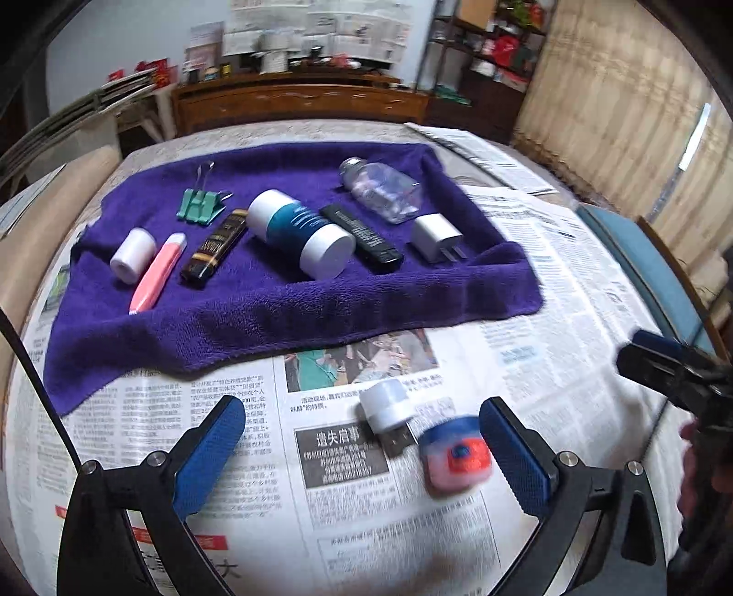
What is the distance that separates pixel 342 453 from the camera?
5.08 inches

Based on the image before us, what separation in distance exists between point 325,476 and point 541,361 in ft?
0.552

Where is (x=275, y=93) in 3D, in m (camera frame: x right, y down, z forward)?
(-0.575, -1.502, 1.361)

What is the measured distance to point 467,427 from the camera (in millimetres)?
123

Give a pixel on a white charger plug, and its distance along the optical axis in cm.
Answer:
(434, 239), 19.3 cm

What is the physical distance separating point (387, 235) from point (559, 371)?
0.177 meters

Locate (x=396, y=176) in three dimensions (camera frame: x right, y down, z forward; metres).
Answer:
(0.029, -0.121, 0.216)

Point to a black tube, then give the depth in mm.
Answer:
(362,232), 203 mm

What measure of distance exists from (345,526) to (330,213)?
0.211 metres

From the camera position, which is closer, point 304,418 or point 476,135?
point 304,418

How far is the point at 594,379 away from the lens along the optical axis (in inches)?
6.95

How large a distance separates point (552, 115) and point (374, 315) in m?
2.821

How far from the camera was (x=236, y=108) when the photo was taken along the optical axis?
135.8 cm

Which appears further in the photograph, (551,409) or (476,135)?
(476,135)

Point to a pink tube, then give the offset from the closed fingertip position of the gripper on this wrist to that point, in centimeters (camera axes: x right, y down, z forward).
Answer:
(158, 271), offset (-13.9, -6.8, 2.4)

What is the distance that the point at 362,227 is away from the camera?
20.7 cm

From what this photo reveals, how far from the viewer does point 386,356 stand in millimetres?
164

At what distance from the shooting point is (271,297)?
0.431ft

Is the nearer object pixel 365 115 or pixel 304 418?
pixel 304 418

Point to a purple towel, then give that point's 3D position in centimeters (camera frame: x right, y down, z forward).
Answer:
(284, 312), at (-3.8, -0.3, 13.6)

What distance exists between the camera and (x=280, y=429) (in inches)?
5.12

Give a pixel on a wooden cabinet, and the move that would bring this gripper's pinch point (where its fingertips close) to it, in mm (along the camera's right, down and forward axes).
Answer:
[298, 103], offset (-433, -1502, 1342)

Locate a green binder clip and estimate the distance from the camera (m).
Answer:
(199, 206), 0.199 m
